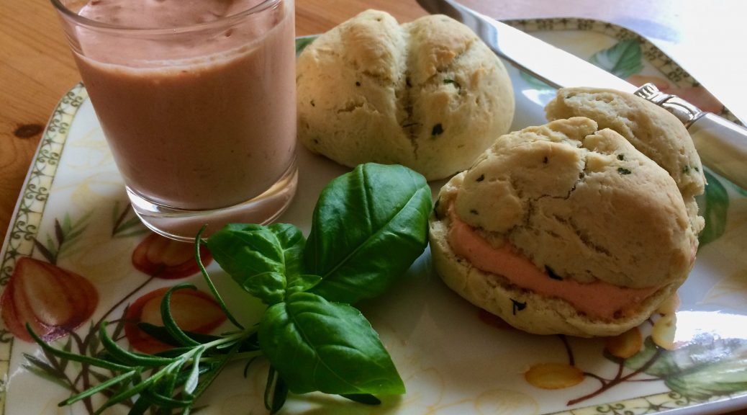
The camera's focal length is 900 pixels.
camera range to the pink pepper cream filling	23.9 cm
spatial distance the pink pepper cream filling near (537,278) to the scone sandwich near (573,220)	1.8 cm
3D dist the glass base near (216,217) to the basil sprig near (331,277)	5.2 cm
depth of the basil sprig near (331,277)	24.2 cm
